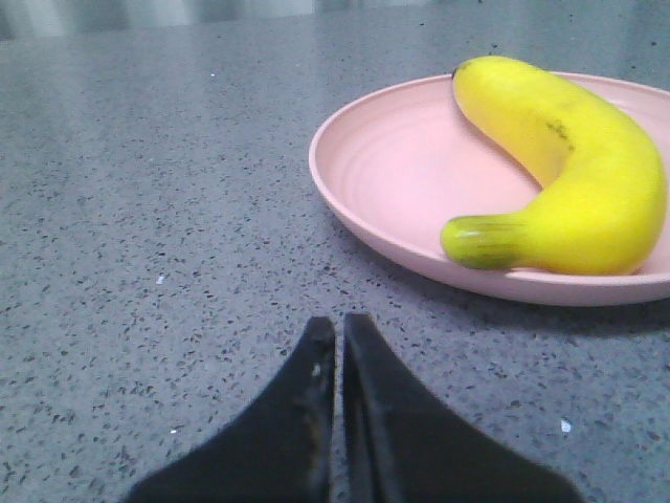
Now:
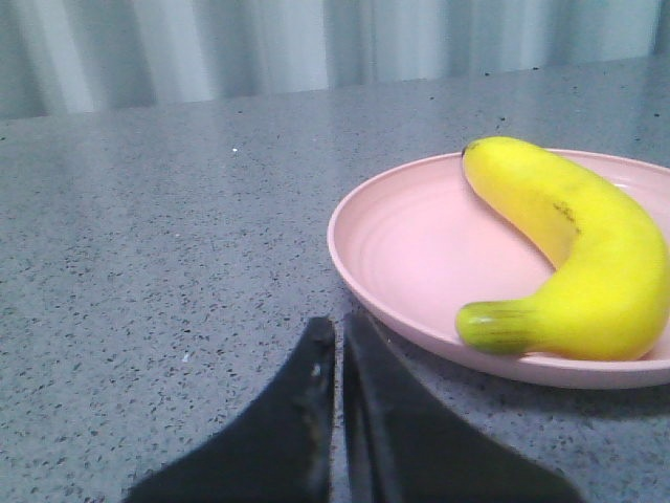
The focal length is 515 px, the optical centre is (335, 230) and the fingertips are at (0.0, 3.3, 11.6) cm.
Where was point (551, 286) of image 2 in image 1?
[541, 201]
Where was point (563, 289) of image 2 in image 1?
[554, 203]
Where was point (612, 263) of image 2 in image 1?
[606, 178]
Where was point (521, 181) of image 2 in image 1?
[514, 101]
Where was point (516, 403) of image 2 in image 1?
[500, 322]
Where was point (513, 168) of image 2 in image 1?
[505, 87]
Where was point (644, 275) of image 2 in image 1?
[639, 189]
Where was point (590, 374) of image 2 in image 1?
[579, 289]
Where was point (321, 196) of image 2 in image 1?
[304, 122]
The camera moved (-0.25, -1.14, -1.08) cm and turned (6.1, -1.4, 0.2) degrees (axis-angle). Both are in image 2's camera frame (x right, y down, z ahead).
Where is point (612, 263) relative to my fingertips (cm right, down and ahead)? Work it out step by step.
Match in image 1: (606, 178)
Lens distortion: small
With the camera's turn undone = (606, 178) rotated by (-6.1, 1.4, -0.2) degrees = (621, 232)
Parallax in y = 232 - 263 = -31 px
Pixels from centre = 232 - 230 = 2 px
Depth = (focal length * move down - pixels from centre * move ahead) / parallax = (515 * (-1.14) - 2 * (-1.08)) / (-31) = (-587.1 - (-2.16)) / (-31) = -584.94 / (-31) = 18.9 cm
Right of the camera ≈ 10.0 cm
Down from the camera ≈ 1.2 cm
From the fingertips = (right, down, depth) - fingertips = (10.0, 1.2, 18.9) - (0.0, 3.3, 11.6) = (10.0, -2.1, 7.3) cm
Between the fingers? no
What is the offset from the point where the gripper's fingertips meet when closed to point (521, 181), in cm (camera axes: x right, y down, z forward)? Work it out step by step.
Match in image 1: (514, 101)
Lens distortion: small
With the camera's turn undone = (514, 101) rotated by (-6.1, 1.4, -0.2) degrees = (524, 156)
Parallax in y = 156 - 181 = -25 px
Pixels from centre = 156 - 230 = -74 px
Depth = (focal length * move down - pixels from centre * move ahead) / parallax = (515 * (-1.14) - (-74) * (-1.08)) / (-25) = (-587.1 - 79.92) / (-25) = -667.02 / (-25) = 26.7 cm
Right of the camera = (x - centre x) * depth / focal length = (521 - 335) * 26.7 / 515 = 9.6 cm
Down from the camera = (y - centre y) * depth / focal length = (181 - 230) * 26.7 / 515 = -2.5 cm
From the fingertips = (right, down, depth) - fingertips = (9.6, -2.5, 26.7) - (0.0, 3.3, 11.6) = (9.6, -5.8, 15.1) cm
Between the fingers? no
